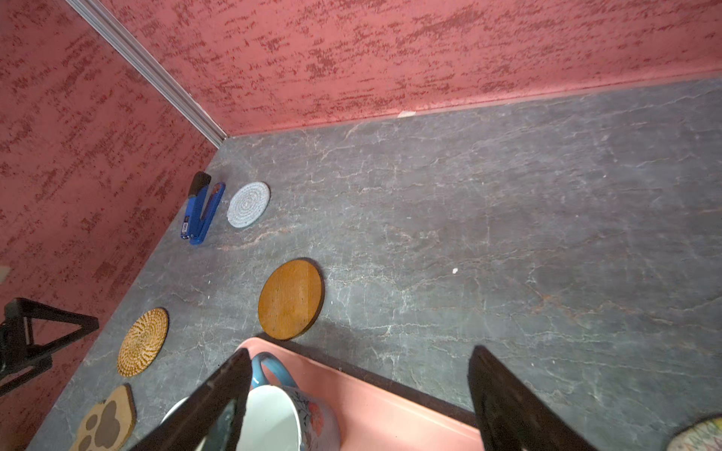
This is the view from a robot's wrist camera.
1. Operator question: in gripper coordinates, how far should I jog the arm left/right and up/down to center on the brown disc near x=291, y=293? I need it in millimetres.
left by 93 mm, down by 176 mm
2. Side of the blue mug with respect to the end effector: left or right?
left
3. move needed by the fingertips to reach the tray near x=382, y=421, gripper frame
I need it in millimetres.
right by 29 mm, down by 211 mm, forward by 86 mm
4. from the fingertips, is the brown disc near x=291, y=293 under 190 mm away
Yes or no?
no
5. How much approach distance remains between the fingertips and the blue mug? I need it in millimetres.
80 mm
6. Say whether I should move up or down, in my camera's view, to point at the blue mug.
down
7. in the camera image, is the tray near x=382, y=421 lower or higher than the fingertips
lower
